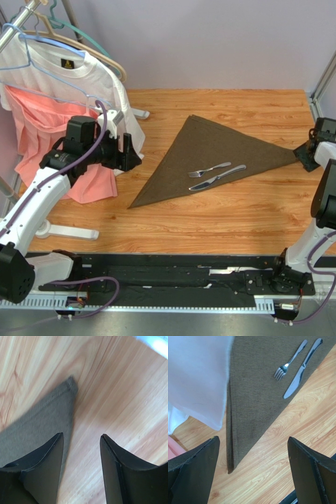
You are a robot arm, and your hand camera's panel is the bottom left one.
Is the napkin at (39, 427) to your left, gripper-wise? Write 1 for yes and 0 for no.
=> 1
How far is the napkin at (39, 427) in front of your fingers, counting only the gripper's forward direction? In inches, please. Answer in a sentence.
=> Projected onto the approach axis, the distance from the fingertips to the napkin at (39, 427) comes to 1.4 inches.
